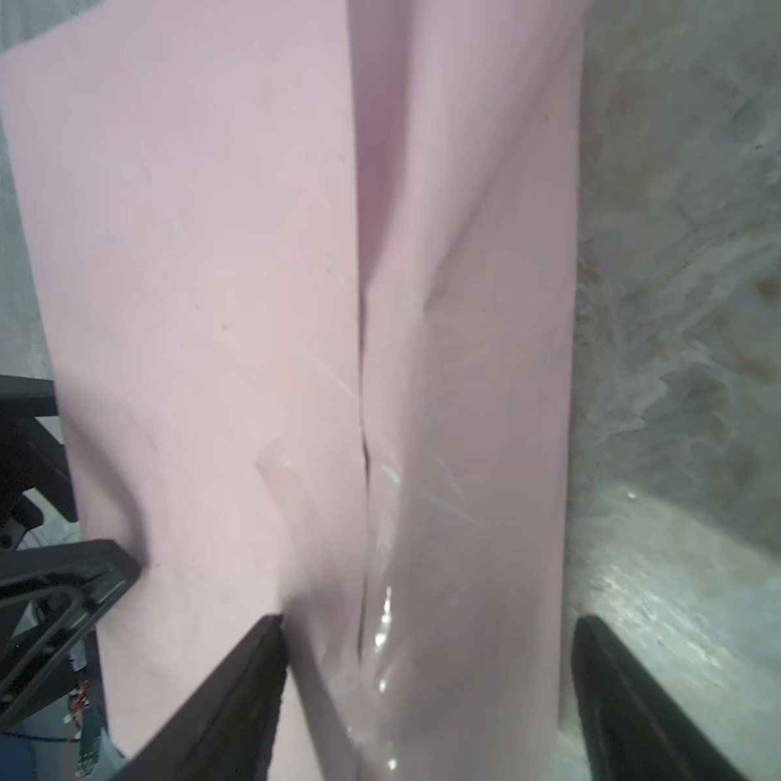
<question>which way in the cam pic up or down so the jaws face the paper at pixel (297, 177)</question>
<answer>Up.</answer>
<question>Horizontal alignment with the paper requires moving which way, left or right?</question>
<answer>Left.</answer>
